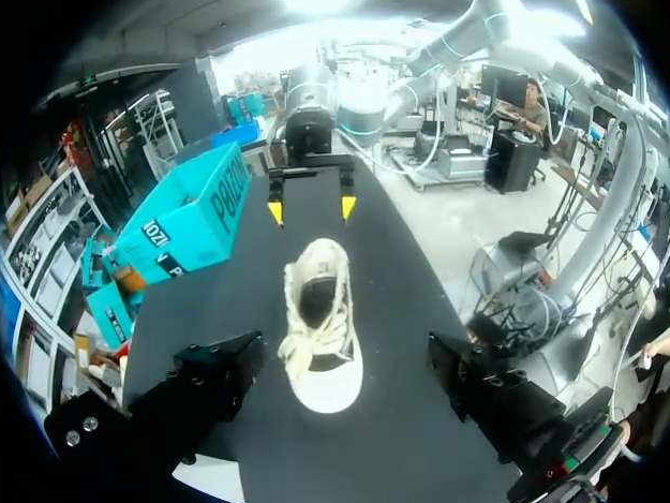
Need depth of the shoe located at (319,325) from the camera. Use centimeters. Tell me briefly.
The camera is 25.5 cm from the shoe located at (319,325).
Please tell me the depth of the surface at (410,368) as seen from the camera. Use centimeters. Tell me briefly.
It's 26.1 cm away.
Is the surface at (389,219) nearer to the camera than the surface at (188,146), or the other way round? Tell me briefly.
The surface at (389,219), by the look of it.
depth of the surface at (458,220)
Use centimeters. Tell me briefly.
150.8 cm.
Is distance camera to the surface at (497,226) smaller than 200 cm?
Yep
